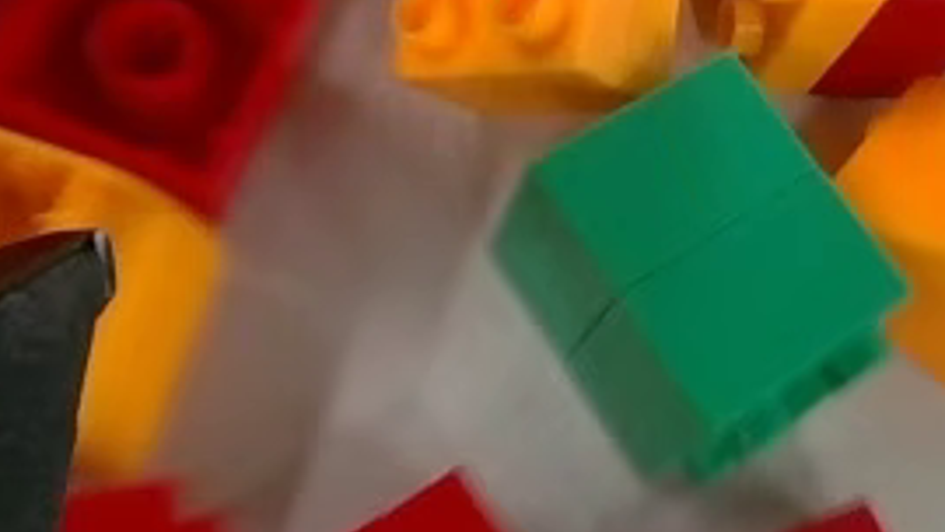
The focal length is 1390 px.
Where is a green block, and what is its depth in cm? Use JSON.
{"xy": [649, 183], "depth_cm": 14.3}
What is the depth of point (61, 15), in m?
0.137
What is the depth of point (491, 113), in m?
0.165
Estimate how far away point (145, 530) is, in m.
0.126
